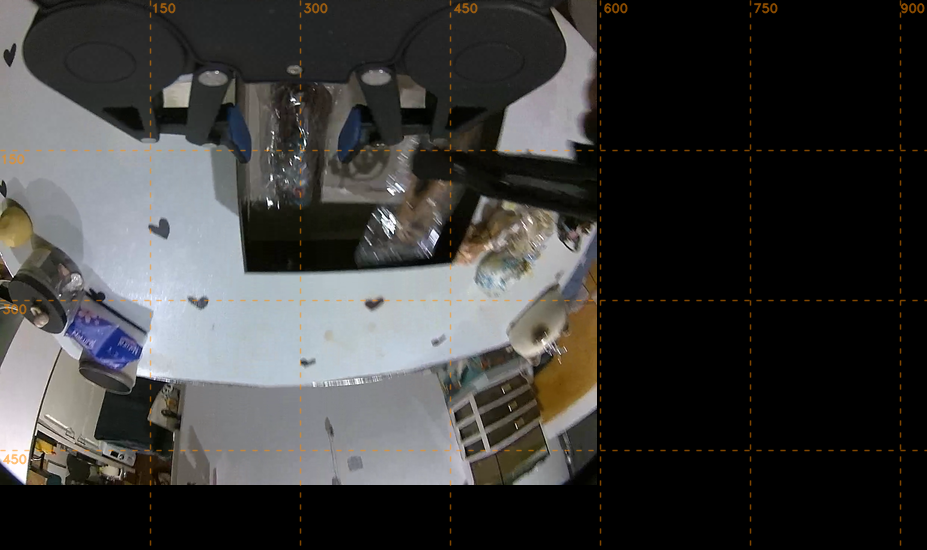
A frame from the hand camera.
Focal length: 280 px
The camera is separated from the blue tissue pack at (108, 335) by 30.4 centimetres.
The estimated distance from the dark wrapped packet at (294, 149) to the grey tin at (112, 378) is 49.9 centimetres.
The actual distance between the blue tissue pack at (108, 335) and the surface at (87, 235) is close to 14.9 centimetres.
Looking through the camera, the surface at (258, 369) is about 43.8 centimetres away.
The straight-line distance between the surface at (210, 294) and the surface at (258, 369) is 20.6 centimetres.
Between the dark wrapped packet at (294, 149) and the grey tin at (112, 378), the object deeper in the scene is the grey tin.
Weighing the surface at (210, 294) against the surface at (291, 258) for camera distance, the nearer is the surface at (291, 258).
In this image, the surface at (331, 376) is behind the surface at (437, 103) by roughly 41.2 centimetres.
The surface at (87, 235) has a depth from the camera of 26.2 centimetres.
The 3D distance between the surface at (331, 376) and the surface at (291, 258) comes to 36.9 centimetres.
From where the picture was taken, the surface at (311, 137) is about 21.7 centimetres away.
